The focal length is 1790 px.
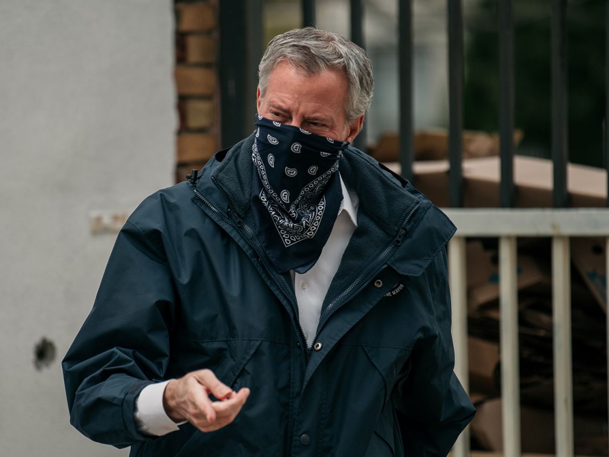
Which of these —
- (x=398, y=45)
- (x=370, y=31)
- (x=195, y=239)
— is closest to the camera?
(x=195, y=239)

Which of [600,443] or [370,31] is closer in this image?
[600,443]

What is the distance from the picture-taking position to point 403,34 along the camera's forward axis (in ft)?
22.2

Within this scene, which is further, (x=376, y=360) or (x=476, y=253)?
(x=476, y=253)

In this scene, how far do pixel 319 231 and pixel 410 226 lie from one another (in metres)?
0.24

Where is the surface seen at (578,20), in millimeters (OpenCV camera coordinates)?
(3285, -2488, 21459)

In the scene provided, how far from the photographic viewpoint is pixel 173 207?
3.53 metres

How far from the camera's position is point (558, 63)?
642 centimetres

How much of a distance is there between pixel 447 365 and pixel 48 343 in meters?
2.79

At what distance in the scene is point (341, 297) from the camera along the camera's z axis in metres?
3.54

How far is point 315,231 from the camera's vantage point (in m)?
3.62

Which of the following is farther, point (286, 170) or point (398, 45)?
point (398, 45)

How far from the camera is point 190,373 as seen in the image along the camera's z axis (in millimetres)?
3003

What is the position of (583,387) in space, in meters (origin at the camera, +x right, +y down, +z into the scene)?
(1.11, 0.63, 7.14)

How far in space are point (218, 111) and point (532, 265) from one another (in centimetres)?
141

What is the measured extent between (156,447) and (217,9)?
12.2 feet

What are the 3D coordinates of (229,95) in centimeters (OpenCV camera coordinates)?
(-29, -52, 701)

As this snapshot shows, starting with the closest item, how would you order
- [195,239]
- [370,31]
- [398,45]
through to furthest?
[195,239] < [398,45] < [370,31]

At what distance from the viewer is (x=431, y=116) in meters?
31.9

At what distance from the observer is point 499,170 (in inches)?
274

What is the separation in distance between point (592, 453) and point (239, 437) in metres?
3.92

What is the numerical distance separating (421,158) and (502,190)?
2374 millimetres

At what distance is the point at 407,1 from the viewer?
6710 millimetres
